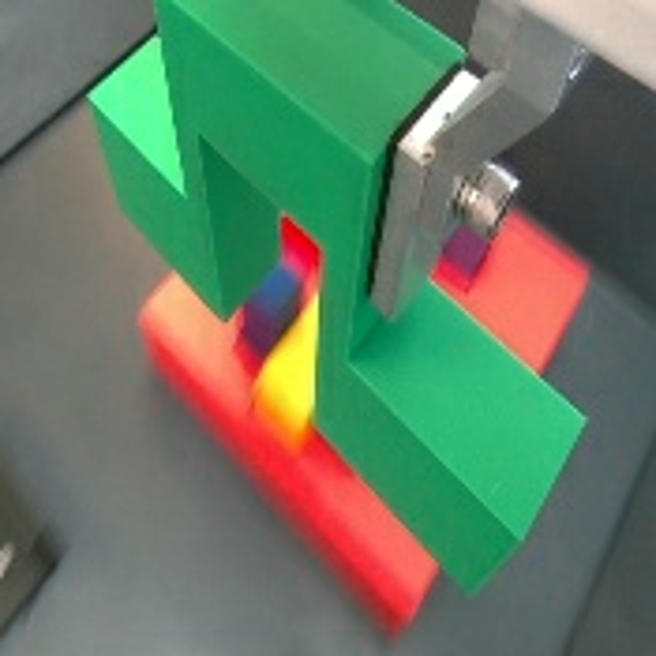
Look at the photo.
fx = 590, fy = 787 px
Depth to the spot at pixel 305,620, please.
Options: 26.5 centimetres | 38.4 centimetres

38.4 centimetres

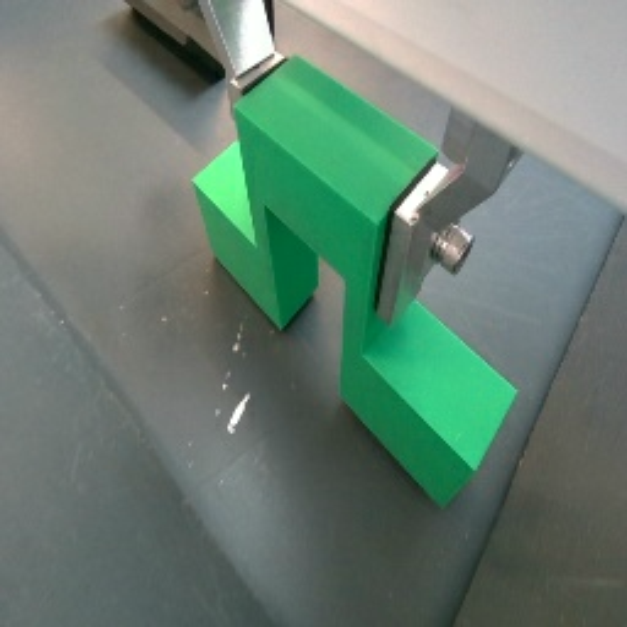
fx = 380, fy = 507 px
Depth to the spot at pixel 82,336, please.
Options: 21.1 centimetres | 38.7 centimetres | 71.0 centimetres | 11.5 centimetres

21.1 centimetres

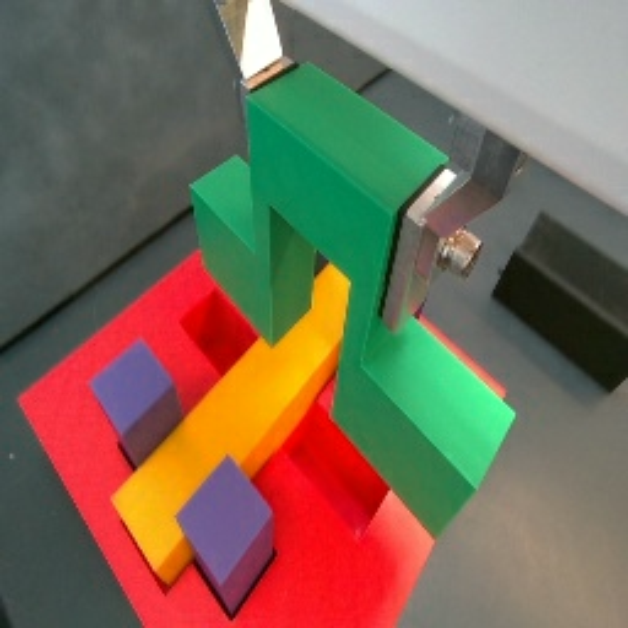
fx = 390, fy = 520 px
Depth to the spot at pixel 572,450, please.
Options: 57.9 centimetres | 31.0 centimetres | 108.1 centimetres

31.0 centimetres

